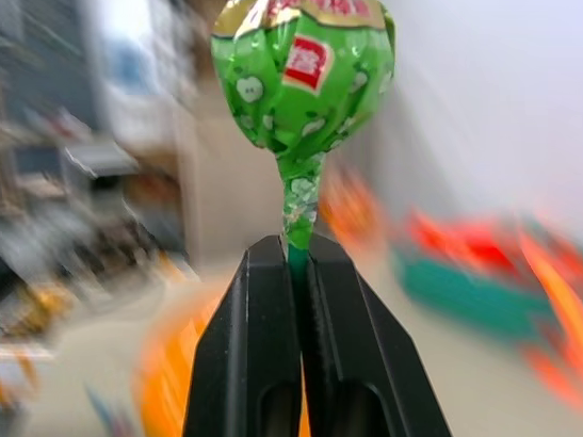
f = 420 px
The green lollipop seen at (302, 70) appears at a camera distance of eight centimetres.
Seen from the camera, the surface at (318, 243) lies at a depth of nine centimetres.
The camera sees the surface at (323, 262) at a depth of eight centimetres.
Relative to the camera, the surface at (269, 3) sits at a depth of eight centimetres.
